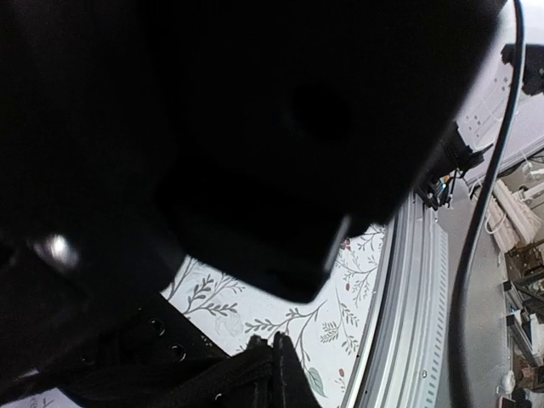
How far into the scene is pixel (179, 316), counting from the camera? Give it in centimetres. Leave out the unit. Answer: 14.5
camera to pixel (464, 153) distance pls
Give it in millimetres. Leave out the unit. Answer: 430
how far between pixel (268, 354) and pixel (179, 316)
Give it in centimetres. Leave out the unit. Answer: 8.4
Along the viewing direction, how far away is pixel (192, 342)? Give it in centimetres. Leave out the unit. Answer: 13.5
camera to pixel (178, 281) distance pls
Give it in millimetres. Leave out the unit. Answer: 193
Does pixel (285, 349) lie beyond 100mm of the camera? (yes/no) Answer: no
